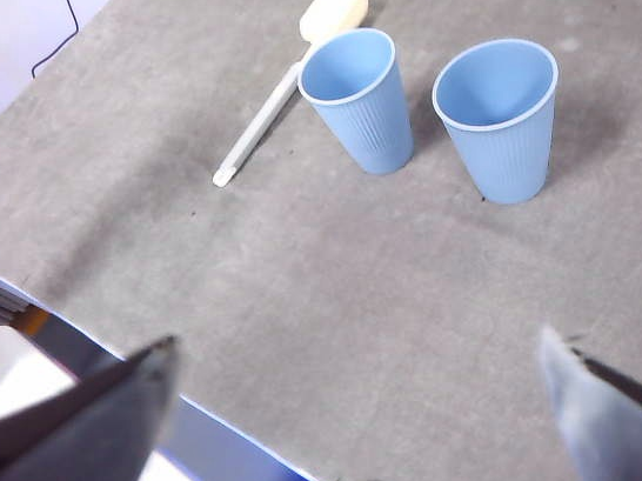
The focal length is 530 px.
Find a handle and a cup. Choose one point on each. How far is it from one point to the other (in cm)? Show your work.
Handle: at (275, 102), depth: about 58.8 cm
Cup: at (494, 92), depth: about 40.6 cm
Difference across the image: about 20.3 cm
Depth difference = 58.8 - 40.6 = 18.2 cm
Total distance = sqrt(difference across the image^2 + depth difference^2) = sqrt(20.3^2 + 18.2^2) = 27.3 cm
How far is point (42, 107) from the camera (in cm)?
78.9
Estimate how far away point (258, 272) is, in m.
0.489
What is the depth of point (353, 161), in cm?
51.6
